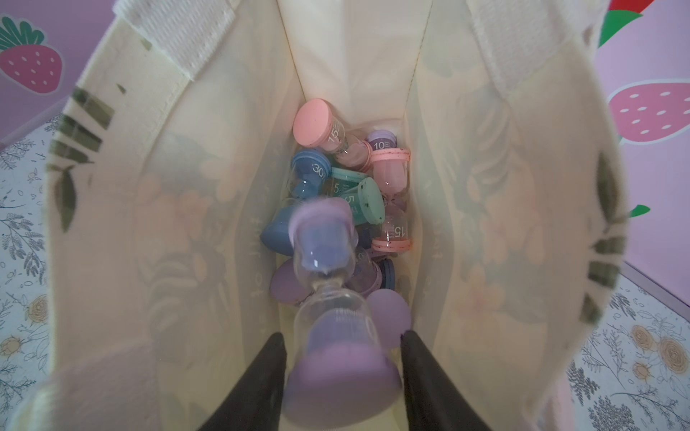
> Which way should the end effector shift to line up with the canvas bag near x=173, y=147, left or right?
Left
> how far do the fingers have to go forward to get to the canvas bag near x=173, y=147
4.3 centimeters
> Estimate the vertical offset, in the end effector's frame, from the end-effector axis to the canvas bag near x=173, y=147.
Up 6.4 centimeters
